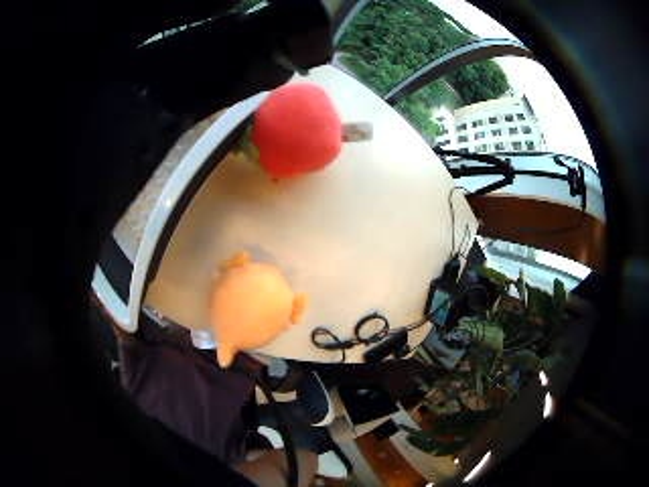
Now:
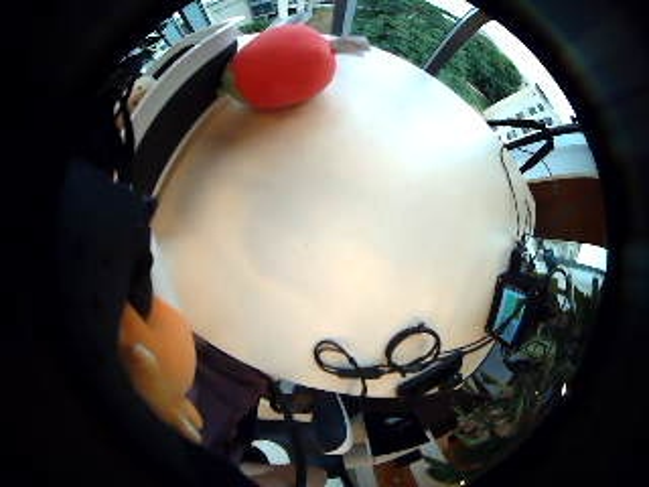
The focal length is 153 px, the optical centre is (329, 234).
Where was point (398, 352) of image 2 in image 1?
[362, 330]
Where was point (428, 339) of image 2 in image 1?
[380, 322]
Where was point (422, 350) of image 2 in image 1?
[377, 328]
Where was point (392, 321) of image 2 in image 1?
[357, 311]
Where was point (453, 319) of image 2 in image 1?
[396, 309]
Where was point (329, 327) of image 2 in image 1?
[320, 319]
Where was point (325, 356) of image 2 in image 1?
[317, 337]
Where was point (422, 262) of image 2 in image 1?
[375, 278]
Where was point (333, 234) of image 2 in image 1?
[323, 266]
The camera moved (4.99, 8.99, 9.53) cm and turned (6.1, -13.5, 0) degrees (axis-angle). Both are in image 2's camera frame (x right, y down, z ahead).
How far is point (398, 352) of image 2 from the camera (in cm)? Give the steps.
Same point in image 1: (362, 330)
Lens distortion: too large to triangulate
Estimated depth ~ 18.8 cm
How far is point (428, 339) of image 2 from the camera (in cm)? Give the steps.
Same point in image 1: (380, 322)
Lens distortion: too large to triangulate
Estimated depth ~ 18.6 cm
